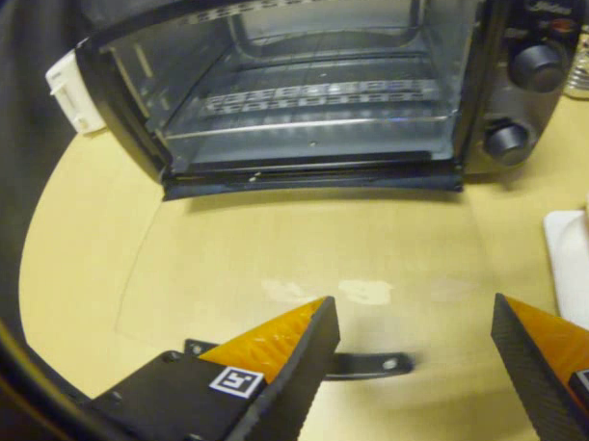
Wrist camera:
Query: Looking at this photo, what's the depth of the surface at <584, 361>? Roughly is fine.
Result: 6 cm.
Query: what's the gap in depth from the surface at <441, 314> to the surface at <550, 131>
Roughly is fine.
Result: 5 cm.
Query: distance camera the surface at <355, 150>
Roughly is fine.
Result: 25 cm.
